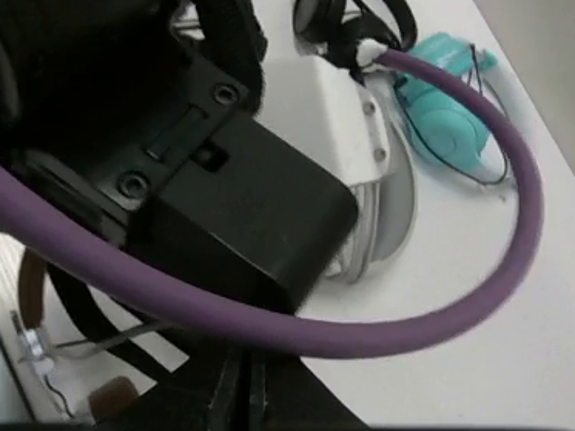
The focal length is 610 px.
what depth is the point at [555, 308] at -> Around 68.9 centimeters.
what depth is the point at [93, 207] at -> Around 13.7 centimeters.
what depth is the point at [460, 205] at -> Around 68.2 centimeters.
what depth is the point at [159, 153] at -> Around 14.3 centimeters.
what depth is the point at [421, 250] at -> Around 63.3 centimeters.
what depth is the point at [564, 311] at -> Around 69.5 centimeters.
